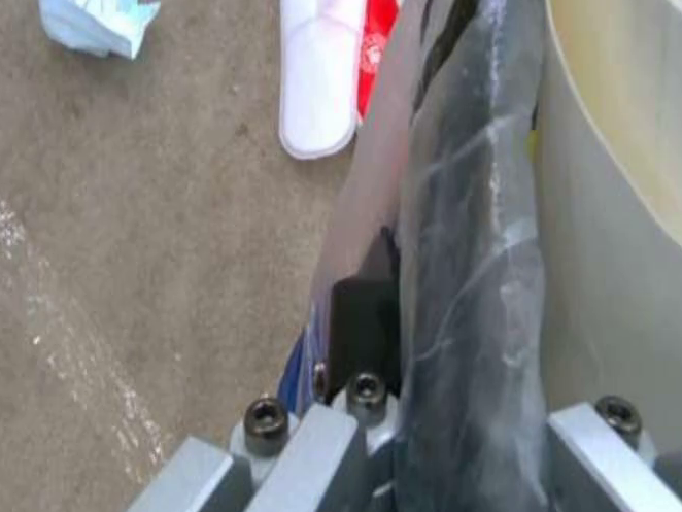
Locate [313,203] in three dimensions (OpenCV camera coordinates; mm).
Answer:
(-29, -43, 546)

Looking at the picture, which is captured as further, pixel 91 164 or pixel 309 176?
pixel 309 176

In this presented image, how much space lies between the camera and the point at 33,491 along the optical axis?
0.403 metres

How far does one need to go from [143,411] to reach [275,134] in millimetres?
256

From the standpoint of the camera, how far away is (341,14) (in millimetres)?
590

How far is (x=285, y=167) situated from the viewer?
551mm

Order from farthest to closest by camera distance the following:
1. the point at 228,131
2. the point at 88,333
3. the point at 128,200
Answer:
the point at 228,131 > the point at 128,200 > the point at 88,333

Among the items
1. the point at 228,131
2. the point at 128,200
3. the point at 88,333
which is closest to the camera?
the point at 88,333

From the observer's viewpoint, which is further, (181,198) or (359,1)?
(359,1)

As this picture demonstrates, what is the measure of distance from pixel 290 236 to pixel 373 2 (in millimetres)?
235

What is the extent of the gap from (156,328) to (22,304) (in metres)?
0.112

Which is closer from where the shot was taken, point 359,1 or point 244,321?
point 244,321

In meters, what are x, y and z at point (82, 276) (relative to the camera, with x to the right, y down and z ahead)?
(-0.236, 0.014, 0.463)

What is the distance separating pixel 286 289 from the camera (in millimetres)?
509

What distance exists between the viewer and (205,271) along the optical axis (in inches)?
19.44

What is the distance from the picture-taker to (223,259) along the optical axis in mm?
502

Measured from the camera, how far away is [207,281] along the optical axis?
491mm

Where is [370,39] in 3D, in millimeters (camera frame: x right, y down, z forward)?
(35, -188, 584)

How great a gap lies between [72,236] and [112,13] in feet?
0.591

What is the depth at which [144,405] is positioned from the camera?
1.454 ft

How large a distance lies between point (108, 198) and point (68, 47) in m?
0.138

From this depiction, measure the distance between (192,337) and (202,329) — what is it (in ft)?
0.036

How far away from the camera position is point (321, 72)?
572mm
